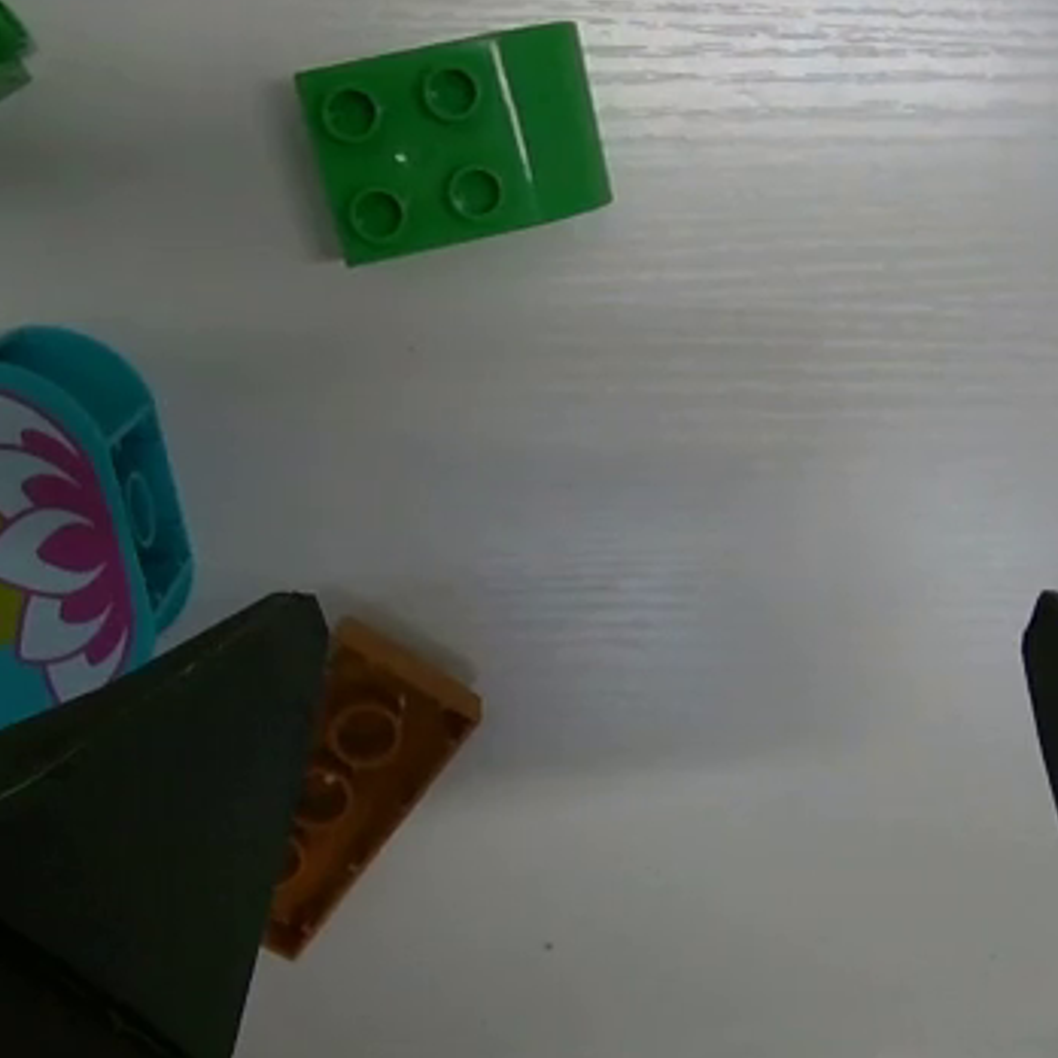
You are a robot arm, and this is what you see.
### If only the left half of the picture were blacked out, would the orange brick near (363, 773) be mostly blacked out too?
yes

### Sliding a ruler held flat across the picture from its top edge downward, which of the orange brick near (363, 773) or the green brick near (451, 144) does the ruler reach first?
the green brick

